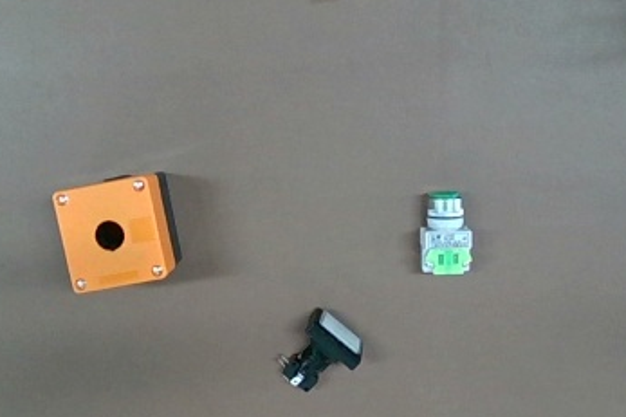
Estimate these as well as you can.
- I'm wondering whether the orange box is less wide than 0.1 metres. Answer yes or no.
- yes
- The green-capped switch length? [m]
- 0.064 metres
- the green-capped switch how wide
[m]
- 0.039 metres
